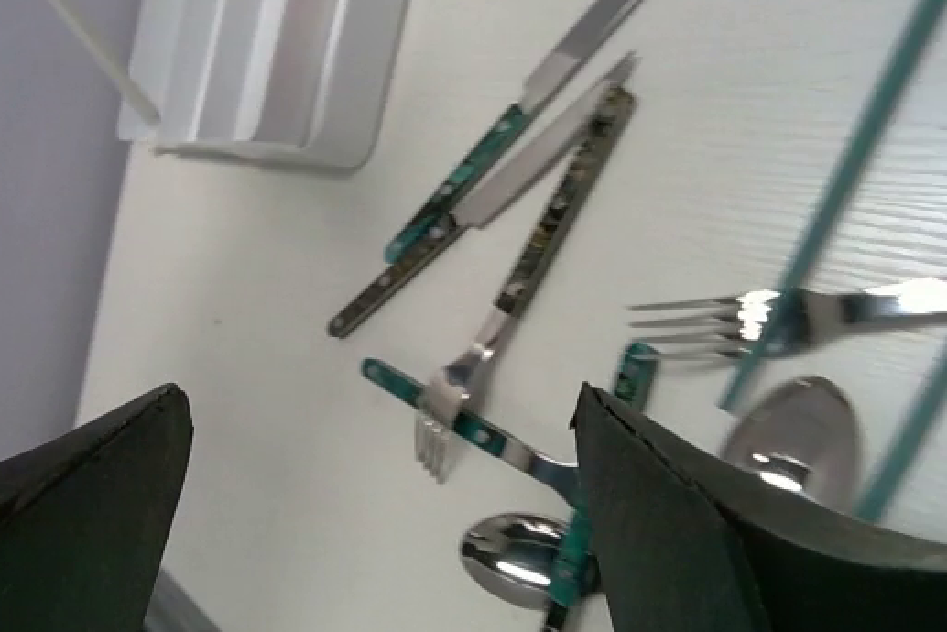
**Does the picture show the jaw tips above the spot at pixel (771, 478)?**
Yes.

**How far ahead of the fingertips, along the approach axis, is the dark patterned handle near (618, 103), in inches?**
7.8 in more.

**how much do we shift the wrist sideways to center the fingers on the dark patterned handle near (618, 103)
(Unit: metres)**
Approximately 0.097 m to the right.

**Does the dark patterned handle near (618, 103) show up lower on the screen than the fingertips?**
No.

